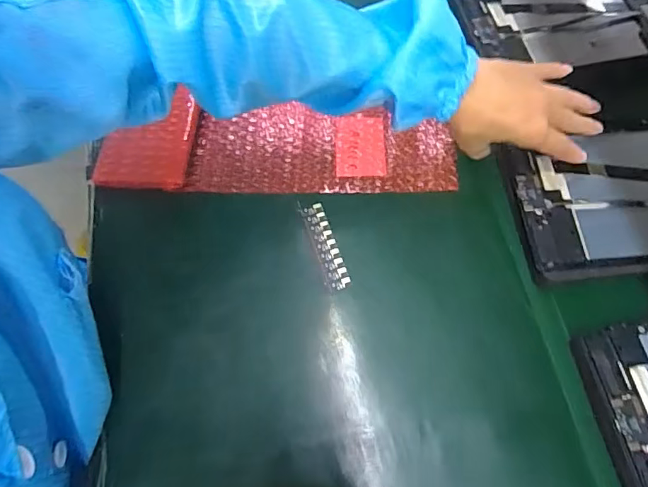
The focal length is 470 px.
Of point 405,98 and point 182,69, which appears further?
point 405,98

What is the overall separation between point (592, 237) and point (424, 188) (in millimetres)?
154

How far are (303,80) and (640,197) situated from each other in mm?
331

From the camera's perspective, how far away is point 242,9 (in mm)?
315

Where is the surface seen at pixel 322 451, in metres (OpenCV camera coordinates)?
(-0.001, 0.168, 0.382)

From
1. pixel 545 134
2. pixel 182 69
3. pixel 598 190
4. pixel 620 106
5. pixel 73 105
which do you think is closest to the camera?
pixel 73 105

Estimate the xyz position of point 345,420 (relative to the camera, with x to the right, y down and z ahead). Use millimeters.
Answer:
(18, 145, 387)

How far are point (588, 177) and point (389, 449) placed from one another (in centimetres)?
31.1

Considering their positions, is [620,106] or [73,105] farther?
[620,106]

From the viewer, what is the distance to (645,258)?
414mm

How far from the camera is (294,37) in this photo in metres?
0.329

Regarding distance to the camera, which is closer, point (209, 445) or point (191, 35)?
point (191, 35)

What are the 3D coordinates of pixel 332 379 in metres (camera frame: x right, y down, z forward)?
(0.007, 0.116, 0.404)

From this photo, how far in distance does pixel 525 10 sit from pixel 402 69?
280 millimetres

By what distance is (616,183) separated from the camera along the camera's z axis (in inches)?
17.51

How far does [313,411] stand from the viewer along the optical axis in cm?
39.5

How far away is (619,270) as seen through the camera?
413mm

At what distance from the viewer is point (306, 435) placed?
389 millimetres

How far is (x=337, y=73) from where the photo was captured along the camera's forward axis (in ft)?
1.146

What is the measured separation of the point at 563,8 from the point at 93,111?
0.506 meters

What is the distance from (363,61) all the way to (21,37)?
8.36 inches

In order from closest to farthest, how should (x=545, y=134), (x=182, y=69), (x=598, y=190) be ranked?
(x=182, y=69) < (x=545, y=134) < (x=598, y=190)

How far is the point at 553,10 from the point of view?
523 mm
